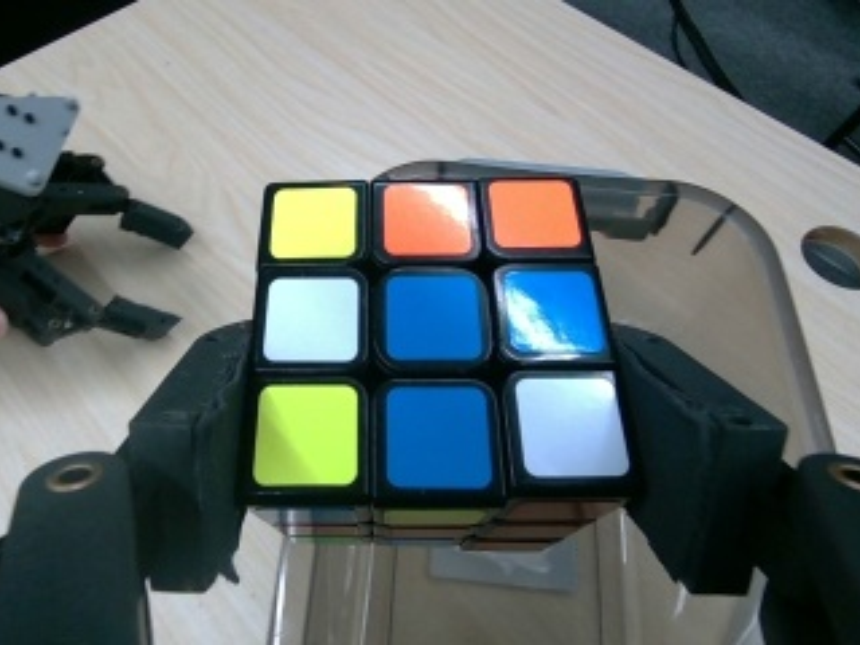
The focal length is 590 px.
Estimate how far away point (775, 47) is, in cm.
144.0
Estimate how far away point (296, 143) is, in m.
0.426
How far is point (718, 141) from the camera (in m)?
0.423
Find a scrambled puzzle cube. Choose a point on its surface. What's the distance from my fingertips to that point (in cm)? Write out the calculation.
Where the fingertips would meet: at (418, 356), depth ≈ 11.2 cm
Scrambled puzzle cube: at (436, 353), depth ≈ 8.8 cm
Forward = object depth − fingertip depth = 8.8 − 11.2 = -2.4 cm
Right of the fingertips ≈ 0.1 cm
Down from the fingertips ≈ -0.2 cm
Straight-line distance = √(forward² + right² + down²) = √((-2.4)² + 0.1² + (-0.2)²) = 2.4 cm
